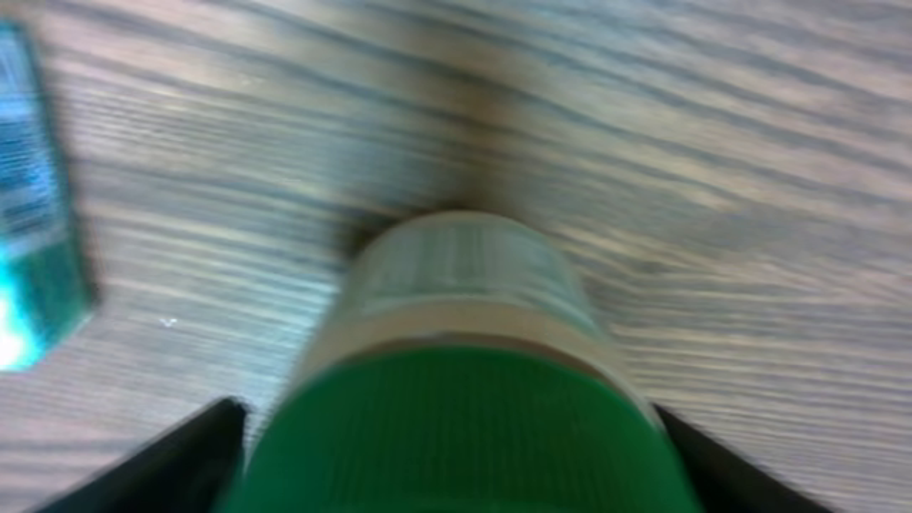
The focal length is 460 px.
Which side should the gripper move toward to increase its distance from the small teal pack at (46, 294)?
right
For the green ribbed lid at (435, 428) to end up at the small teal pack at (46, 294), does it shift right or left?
left
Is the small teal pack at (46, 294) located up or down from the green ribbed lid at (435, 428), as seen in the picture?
up
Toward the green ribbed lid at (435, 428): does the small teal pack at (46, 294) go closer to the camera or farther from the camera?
closer
